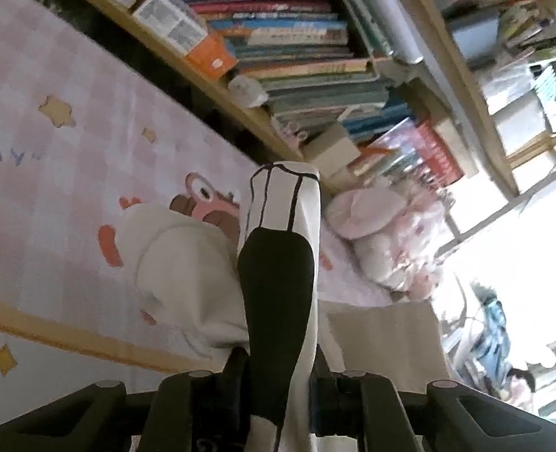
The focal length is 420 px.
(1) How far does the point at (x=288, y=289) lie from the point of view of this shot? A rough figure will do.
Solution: 11 centimetres
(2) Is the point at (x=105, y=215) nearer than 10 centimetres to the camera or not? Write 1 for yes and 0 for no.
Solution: 0
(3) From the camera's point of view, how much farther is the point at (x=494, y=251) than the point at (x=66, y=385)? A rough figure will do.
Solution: 142 centimetres
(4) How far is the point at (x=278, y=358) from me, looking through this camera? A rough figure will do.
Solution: 10 centimetres
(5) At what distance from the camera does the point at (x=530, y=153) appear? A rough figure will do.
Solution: 77 centimetres
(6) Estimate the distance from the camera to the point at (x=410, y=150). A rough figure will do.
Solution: 72 centimetres
